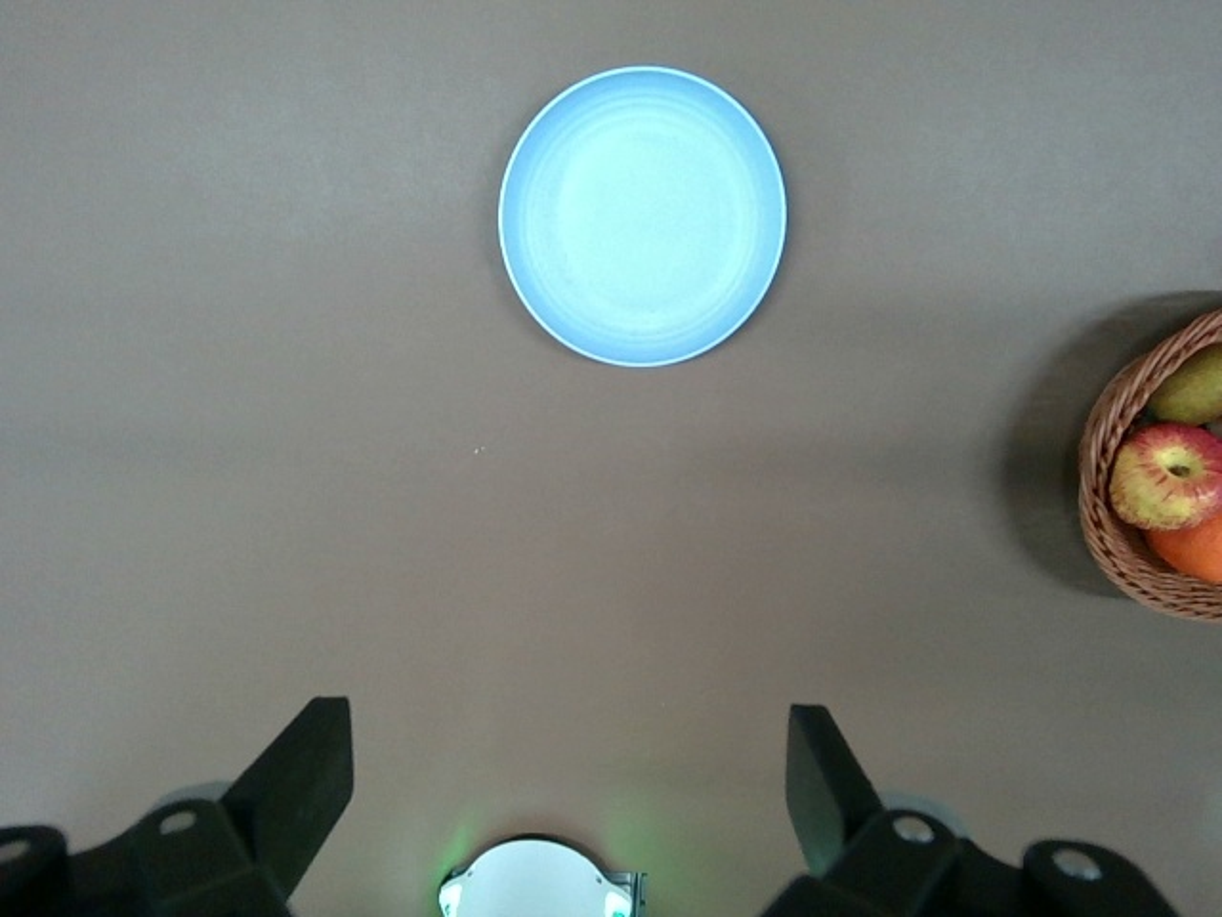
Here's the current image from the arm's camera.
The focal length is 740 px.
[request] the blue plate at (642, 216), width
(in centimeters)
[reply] Roughly 20.2cm.
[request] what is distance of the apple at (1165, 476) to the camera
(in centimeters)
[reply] The depth is 49.1cm.
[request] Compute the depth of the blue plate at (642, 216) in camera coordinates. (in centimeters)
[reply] Estimated at 52.9cm.
